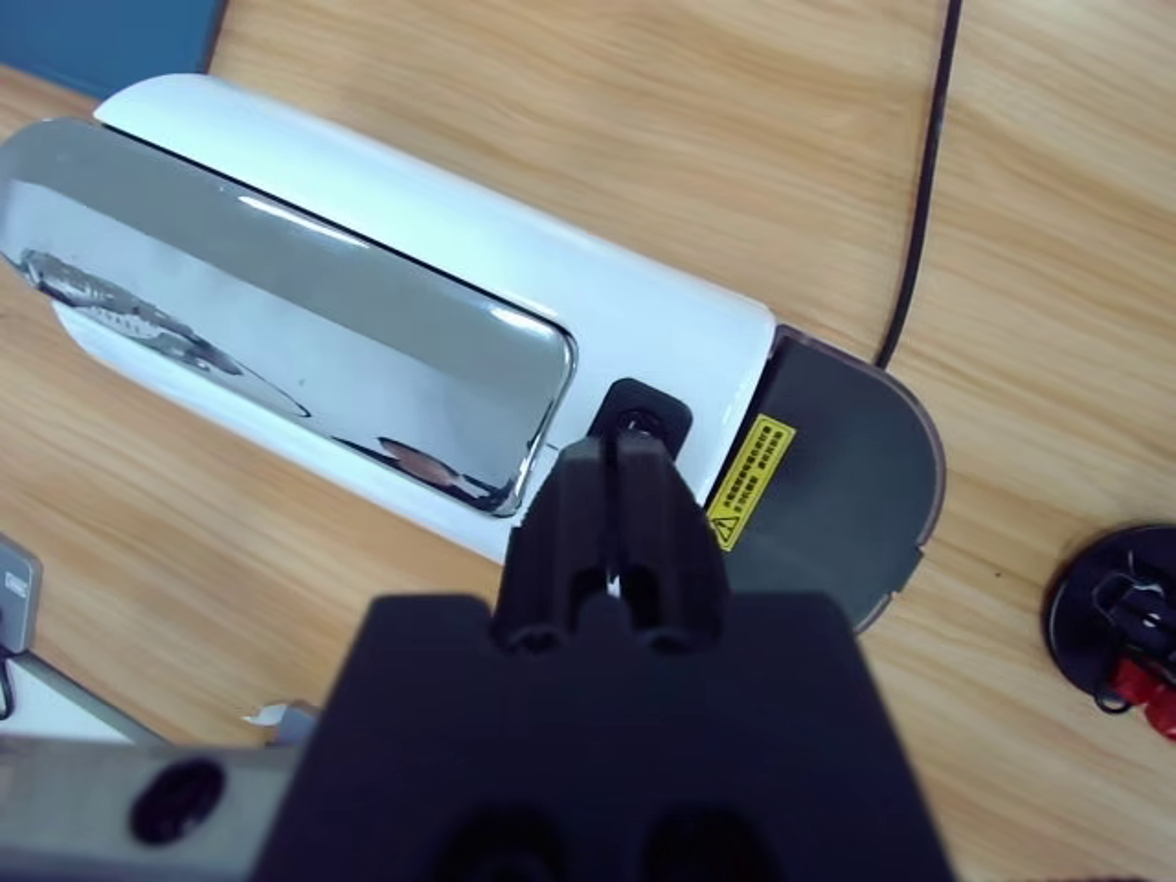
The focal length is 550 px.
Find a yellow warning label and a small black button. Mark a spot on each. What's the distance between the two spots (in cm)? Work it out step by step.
Yellow warning label: at (750, 482), depth ~ 17.4 cm
Small black button: at (647, 408), depth ~ 12.5 cm
Difference across the image ~ 4.1 cm
Depth difference = 17.4 - 12.5 = 4.9 cm
Straight-line distance = sqrt(difference across the image**2 + depth difference**2) = sqrt(4.1**2 + 4.9**2) = 6.4 cm
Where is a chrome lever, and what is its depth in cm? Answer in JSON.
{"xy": [276, 313], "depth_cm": 13.3}
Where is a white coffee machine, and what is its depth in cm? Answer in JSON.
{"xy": [607, 304], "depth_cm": 13.0}
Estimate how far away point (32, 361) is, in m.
0.419
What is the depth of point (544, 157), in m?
0.328
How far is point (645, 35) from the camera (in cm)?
30.7
